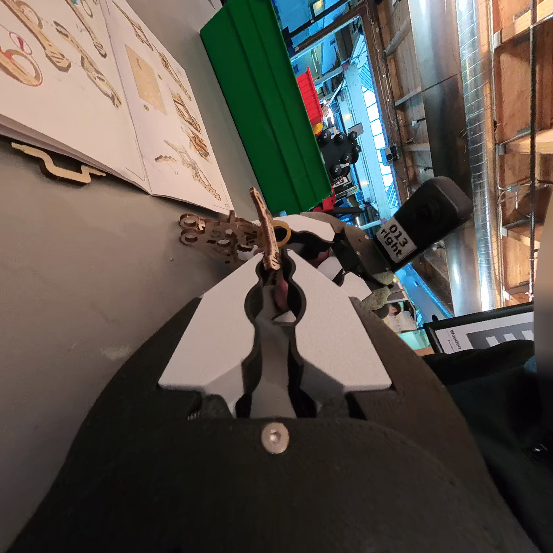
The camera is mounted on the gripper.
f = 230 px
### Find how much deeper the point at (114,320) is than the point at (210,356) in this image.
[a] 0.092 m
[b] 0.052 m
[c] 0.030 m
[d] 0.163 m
c

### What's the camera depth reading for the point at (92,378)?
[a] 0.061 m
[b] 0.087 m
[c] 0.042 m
b

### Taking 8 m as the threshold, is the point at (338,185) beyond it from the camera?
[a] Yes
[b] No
b

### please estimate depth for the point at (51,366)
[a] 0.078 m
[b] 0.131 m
a

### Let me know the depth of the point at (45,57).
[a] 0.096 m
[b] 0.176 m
a

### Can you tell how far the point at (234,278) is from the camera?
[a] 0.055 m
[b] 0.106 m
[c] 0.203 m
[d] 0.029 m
b

